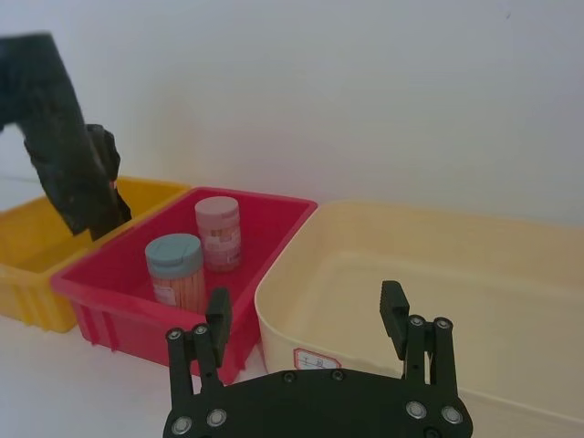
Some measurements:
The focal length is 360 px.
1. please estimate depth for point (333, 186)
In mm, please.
It's about 509 mm away.
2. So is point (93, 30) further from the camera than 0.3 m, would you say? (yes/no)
yes
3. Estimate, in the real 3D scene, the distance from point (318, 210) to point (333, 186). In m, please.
It's about 0.103 m.
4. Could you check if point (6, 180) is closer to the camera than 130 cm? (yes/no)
yes
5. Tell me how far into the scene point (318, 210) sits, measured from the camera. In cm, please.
Roughly 41.6 cm.
